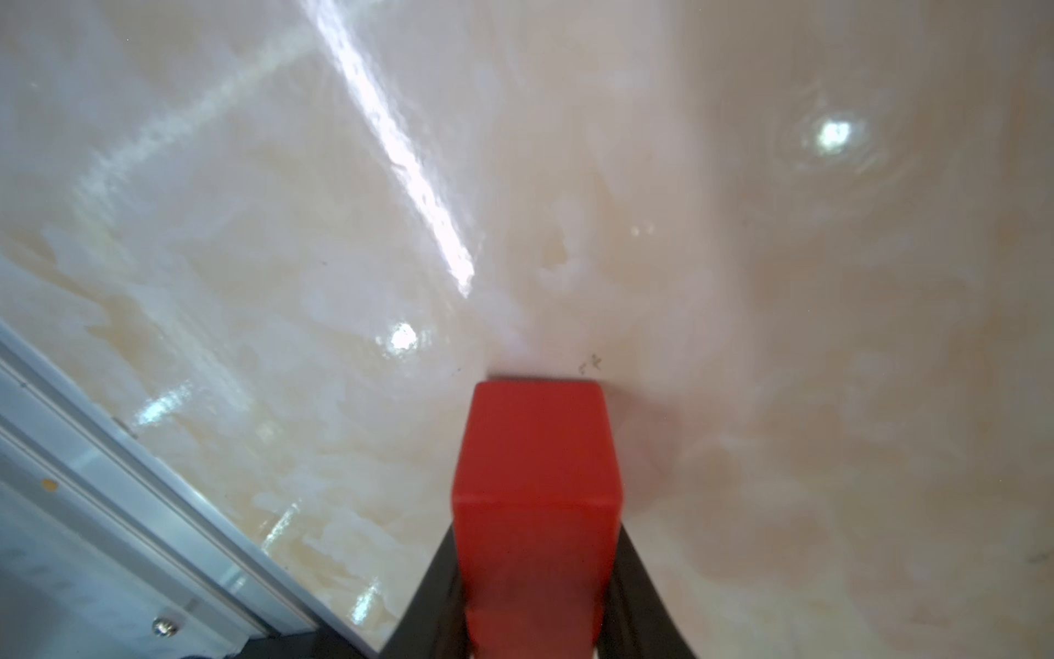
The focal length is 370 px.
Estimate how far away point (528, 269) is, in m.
0.077
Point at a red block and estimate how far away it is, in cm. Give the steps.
Position in the image: (536, 479)
Edges: (453, 519), (619, 519)
Size in pixels = 619 − 453 = 166 px
Physical size ≈ 2.8 cm
Depth = focal length × physical size / size in pixels = 370 × 2.8 / 166 = 6.2 cm
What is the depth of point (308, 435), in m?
0.106
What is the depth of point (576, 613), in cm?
7.3
